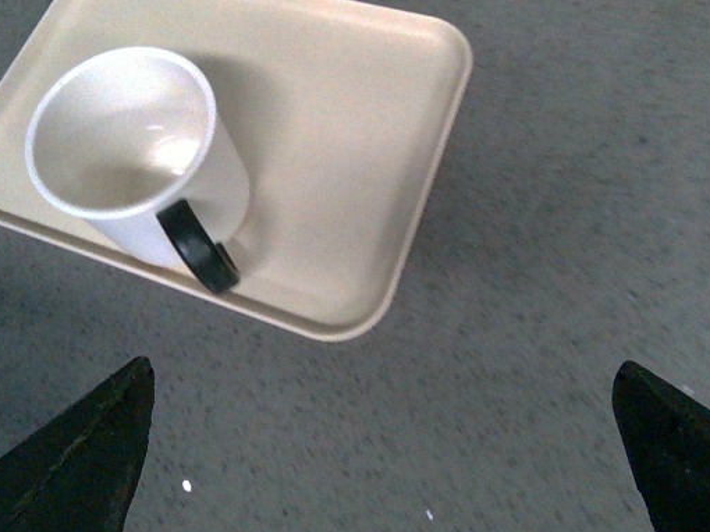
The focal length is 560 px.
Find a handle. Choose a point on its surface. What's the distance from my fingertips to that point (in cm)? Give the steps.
Where the fingertips would meet: pixel (382, 376), depth ≈ 10.0 cm
Handle: pixel (206, 258), depth ≈ 25.9 cm
Forward = object depth - fingertip depth = 25.9 - 10.0 = 15.9 cm
Right of the fingertips ≈ -6.9 cm
Down from the fingertips ≈ -1.9 cm
Distance = sqrt(forward^2 + right^2 + down^2) = sqrt(15.9^2 + (-6.9)^2 + (-1.9)^2) = 17.4 cm
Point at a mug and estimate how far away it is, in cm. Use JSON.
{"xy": [132, 153], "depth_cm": 34.3}
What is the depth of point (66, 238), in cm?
34.3
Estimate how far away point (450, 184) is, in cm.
33.2
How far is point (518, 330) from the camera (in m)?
0.295
